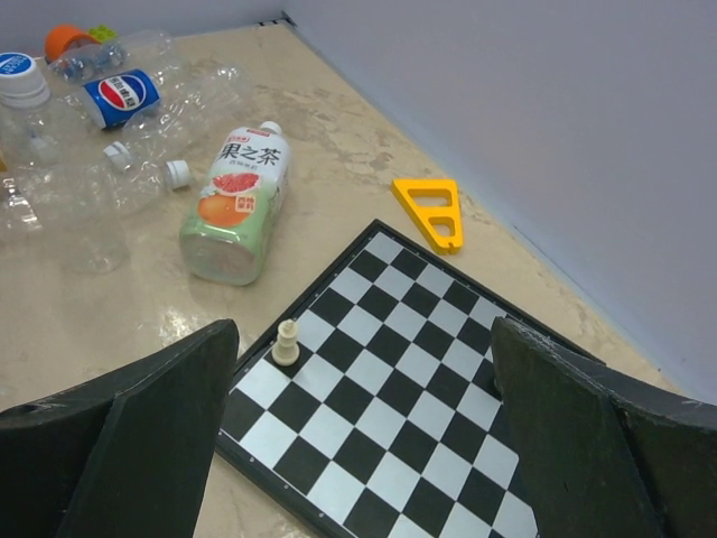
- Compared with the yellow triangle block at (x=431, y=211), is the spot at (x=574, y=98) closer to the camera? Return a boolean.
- True
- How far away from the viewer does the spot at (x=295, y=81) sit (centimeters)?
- The depth is 72.9 cm.
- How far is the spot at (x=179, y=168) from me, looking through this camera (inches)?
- About 20.3 in.
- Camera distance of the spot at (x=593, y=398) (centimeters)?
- Its depth is about 8.3 cm.
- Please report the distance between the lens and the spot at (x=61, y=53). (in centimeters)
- 58.2 cm.
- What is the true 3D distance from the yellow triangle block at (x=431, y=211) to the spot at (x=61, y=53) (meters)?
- 0.538 m or so.
